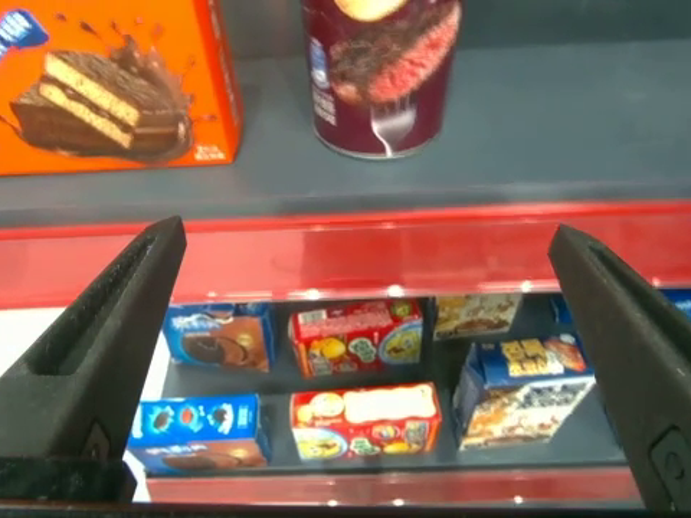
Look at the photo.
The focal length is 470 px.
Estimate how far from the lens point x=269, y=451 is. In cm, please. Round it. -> 51 cm
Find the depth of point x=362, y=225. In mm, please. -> 207 mm
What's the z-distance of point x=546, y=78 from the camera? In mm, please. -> 263 mm
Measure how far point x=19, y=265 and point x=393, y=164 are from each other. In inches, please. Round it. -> 7 in
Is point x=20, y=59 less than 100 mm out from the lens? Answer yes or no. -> No
